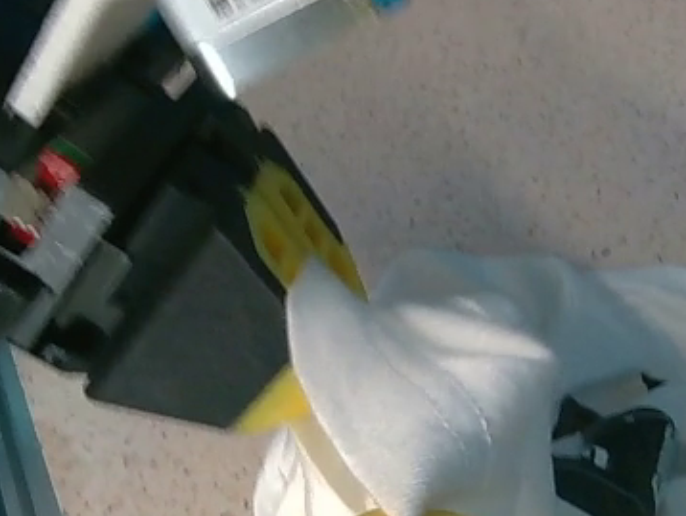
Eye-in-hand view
distance camera point (596,279) approx. 36.2 centimetres
Compare the depth of point (384,440) and point (319,54); which is closer to the camera? point (384,440)
How far away does point (106,351) sit from the point where this was shot? approx. 17.5 centimetres
From the camera, how far is point (52,309)? approx. 16.8 centimetres
